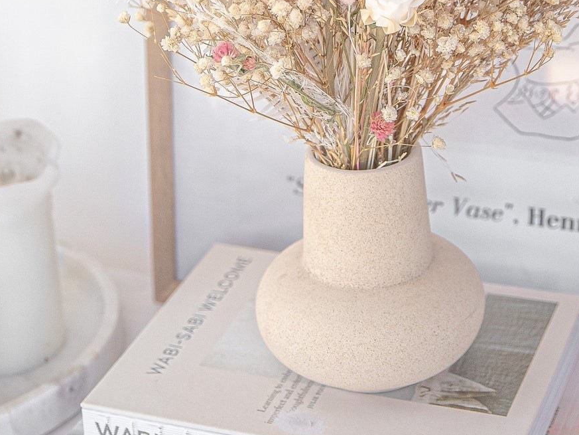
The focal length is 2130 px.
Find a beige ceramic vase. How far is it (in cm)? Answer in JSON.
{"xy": [368, 283], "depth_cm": 119.8}
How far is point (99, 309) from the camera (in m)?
1.391
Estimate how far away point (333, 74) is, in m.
1.167
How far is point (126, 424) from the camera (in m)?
1.209
